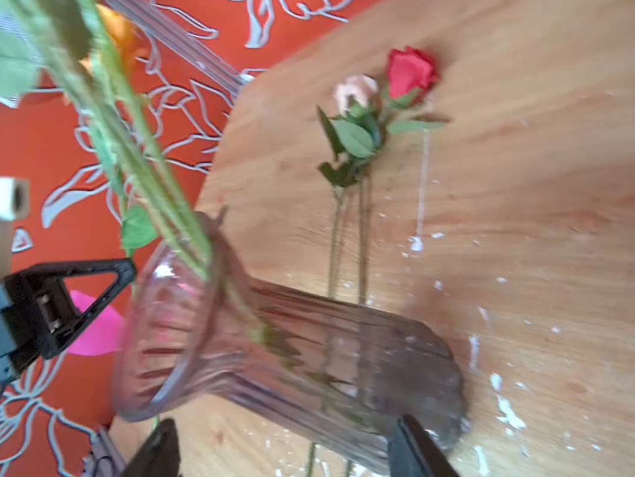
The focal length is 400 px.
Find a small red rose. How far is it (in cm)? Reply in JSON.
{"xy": [409, 65], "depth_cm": 41.0}
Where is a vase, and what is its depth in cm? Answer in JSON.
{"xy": [330, 366], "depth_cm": 22.0}
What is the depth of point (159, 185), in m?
0.165
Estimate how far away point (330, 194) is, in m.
0.496
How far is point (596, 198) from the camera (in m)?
0.266
